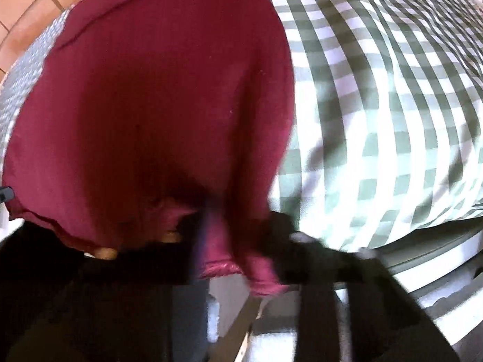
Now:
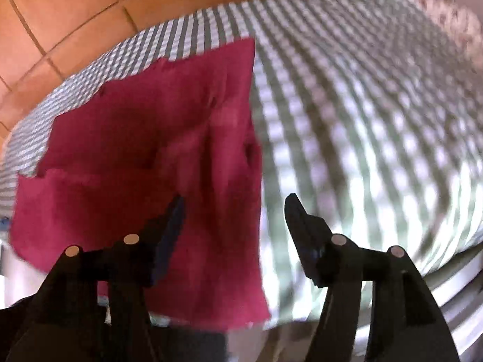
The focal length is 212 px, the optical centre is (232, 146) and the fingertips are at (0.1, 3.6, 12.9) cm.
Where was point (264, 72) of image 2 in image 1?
out of view
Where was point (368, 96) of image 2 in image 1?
[387, 8]
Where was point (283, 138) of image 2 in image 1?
[293, 23]
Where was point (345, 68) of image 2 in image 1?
out of view
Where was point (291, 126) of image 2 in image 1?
[303, 15]
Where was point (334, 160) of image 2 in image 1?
[351, 45]
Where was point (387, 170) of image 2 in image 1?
[411, 73]
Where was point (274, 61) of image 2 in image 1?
out of view
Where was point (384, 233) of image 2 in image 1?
[411, 137]
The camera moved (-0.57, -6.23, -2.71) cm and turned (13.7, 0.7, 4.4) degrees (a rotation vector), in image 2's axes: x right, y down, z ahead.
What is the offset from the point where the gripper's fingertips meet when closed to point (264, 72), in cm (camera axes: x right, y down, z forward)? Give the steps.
Match in image 1: out of view, so can't triangulate
Depth ≈ 26.8 cm
Right of the camera ≈ 4.2 cm
Down from the camera ≈ -9.9 cm
From the fingertips = (right, down, depth) - fingertips = (4.2, -9.9, 26.8) - (0.1, 3.6, 12.9) = (4.1, -13.5, 13.9) cm
Between the fingers? no
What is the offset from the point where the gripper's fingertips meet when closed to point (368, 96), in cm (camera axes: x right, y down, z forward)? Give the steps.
Match in image 1: (387, 8)
Lens distortion: too large to triangulate
Depth ≈ 20.8 cm
Right of the camera ≈ 16.0 cm
Down from the camera ≈ -6.0 cm
From the fingertips = (right, down, depth) - fingertips = (16.0, -6.0, 20.8) - (0.1, 3.6, 12.9) = (15.9, -9.6, 7.9) cm
Between the fingers? no
